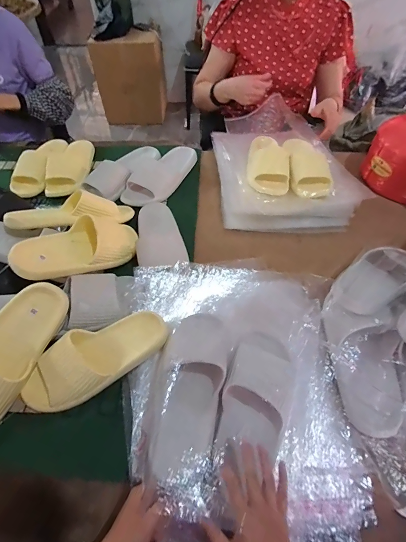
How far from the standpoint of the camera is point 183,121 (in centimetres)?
214.0

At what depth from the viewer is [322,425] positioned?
46.3cm

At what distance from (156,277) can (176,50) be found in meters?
2.03

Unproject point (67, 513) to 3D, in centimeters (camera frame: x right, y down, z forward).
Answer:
(-19.1, 34.1, 41.9)

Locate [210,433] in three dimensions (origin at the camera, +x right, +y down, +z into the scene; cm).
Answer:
(1.1, 23.6, 43.4)

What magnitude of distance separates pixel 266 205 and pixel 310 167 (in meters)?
0.16

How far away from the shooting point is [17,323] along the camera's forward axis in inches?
18.82

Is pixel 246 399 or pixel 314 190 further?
pixel 314 190

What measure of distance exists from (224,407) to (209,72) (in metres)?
1.03

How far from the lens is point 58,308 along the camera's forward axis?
1.657ft

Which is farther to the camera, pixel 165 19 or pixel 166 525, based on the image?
pixel 165 19

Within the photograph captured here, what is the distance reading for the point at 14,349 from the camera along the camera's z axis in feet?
1.55

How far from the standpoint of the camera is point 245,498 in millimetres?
374

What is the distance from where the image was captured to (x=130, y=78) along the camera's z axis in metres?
1.87

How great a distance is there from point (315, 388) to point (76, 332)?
1.319 ft

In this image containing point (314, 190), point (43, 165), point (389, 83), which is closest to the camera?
point (314, 190)

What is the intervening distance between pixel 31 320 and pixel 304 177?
25.84 inches

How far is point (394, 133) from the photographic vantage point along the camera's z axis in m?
0.75

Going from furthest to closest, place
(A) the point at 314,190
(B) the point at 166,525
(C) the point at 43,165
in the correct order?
(C) the point at 43,165, (A) the point at 314,190, (B) the point at 166,525

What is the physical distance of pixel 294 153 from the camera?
76.2cm

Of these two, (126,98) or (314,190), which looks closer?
(314,190)

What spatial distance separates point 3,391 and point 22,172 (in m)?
0.60

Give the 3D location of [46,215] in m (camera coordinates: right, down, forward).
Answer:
(-0.334, -0.119, 0.634)
